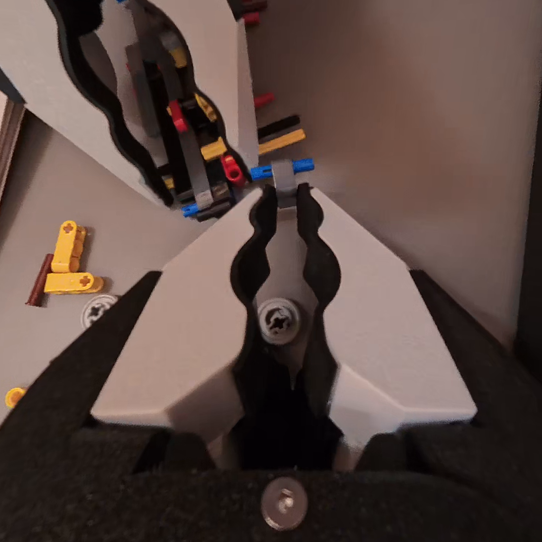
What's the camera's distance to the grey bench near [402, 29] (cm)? Roughly 18 cm
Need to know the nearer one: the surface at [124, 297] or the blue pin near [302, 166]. The surface at [124, 297]
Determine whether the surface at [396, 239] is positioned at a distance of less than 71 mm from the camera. No
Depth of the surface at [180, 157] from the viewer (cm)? Roughly 18 cm
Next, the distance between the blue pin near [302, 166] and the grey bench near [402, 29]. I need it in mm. Roughly 111 mm
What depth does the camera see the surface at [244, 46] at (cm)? Roughly 13 cm
